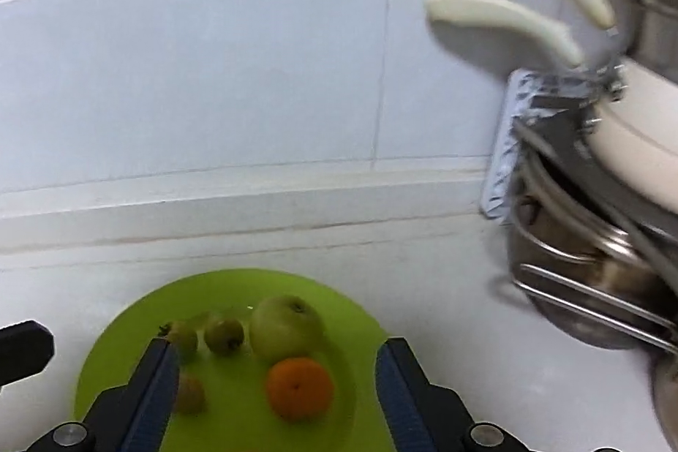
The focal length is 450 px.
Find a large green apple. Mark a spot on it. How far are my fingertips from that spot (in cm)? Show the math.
Where the fingertips would meet: at (281, 349), depth ≈ 12.9 cm
Large green apple: at (284, 325), depth ≈ 29.0 cm
Forward = object depth − fingertip depth = 29.0 − 12.9 = 16.1 cm
Right of the fingertips ≈ 0.3 cm
Down from the fingertips ≈ 2.9 cm
Distance = √(forward² + right² + down²) = √(16.1² + 0.3² + 2.9²) = 16.4 cm
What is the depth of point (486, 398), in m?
0.281
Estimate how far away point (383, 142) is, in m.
0.411
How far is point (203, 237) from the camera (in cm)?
43.1
